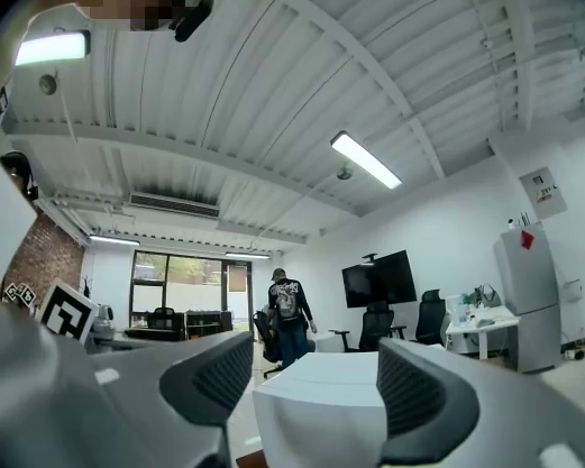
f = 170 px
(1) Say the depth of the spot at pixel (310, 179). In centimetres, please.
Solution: 252 cm
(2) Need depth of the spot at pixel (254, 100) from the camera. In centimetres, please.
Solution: 144 cm
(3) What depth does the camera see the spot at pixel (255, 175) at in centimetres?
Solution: 219 cm
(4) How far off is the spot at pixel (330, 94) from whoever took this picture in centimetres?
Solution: 139 cm
